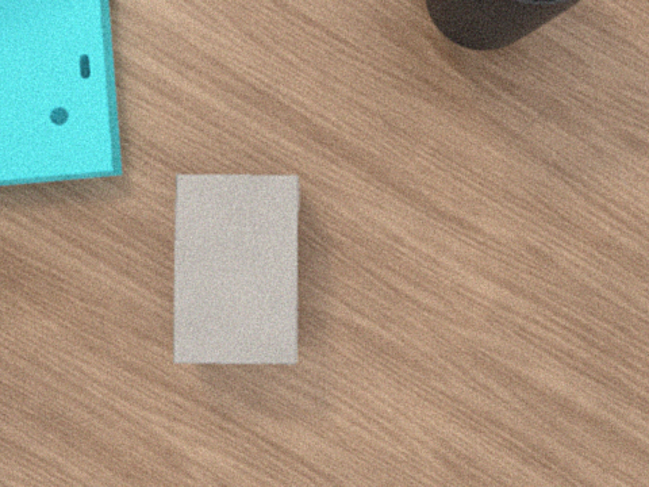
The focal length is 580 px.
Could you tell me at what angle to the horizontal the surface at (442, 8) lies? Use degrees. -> 82
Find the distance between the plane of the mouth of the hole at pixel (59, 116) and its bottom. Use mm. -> 8
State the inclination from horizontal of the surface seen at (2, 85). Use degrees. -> 0
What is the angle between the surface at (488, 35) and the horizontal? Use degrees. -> 82
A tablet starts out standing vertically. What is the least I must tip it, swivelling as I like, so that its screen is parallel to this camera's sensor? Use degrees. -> 88
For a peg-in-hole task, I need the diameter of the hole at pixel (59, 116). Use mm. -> 9
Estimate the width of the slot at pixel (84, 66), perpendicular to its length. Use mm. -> 5
